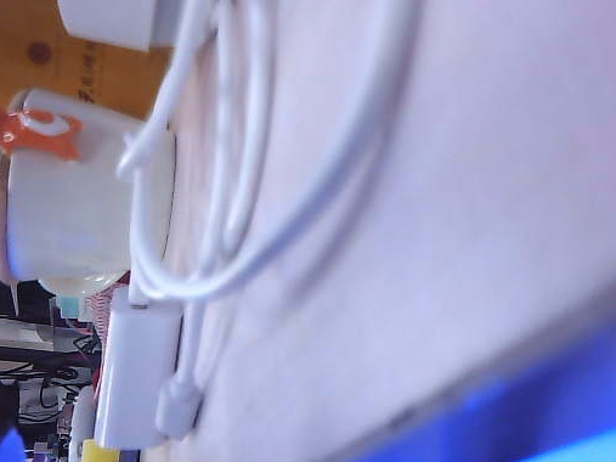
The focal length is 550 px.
Estimate depth: the spot at column 55, row 133.
24.4 cm
Give me the depth of the spot at column 548, row 75.
3.7 cm
What depth does the camera see the spot at column 29, row 27 at?
32.8 cm
If I'm looking through this camera, how far away is the spot at column 185, row 296?
9.4 cm
Tell me how far into the scene the spot at column 229, row 206 sits, measured from the camera.
11.6 cm
